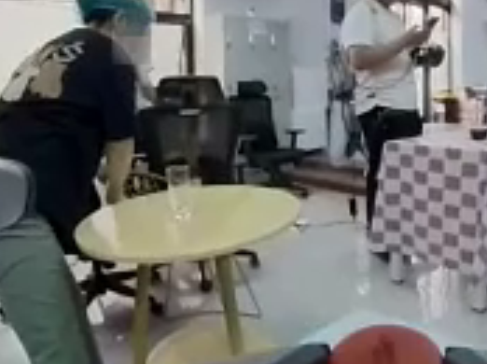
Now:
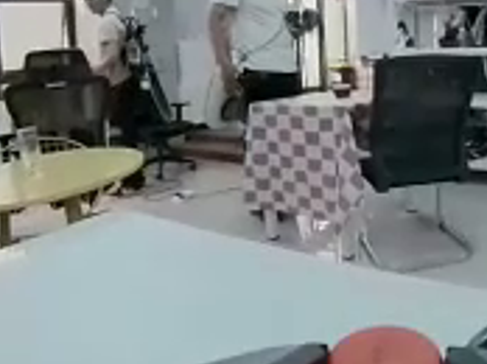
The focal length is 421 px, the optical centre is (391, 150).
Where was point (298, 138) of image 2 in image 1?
[435, 182]
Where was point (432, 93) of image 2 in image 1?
out of view
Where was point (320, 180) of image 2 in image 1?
[457, 228]
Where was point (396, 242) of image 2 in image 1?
out of view
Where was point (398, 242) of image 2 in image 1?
out of view
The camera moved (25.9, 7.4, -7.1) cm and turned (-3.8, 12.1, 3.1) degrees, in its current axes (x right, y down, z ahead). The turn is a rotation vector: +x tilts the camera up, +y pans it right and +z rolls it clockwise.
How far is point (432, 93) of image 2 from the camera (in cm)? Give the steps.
Match in image 1: out of view, so can't triangulate
Estimated depth ≈ 183.5 cm
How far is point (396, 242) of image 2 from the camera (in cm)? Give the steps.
Match in image 1: out of view, so can't triangulate
Estimated depth ≈ 225.7 cm
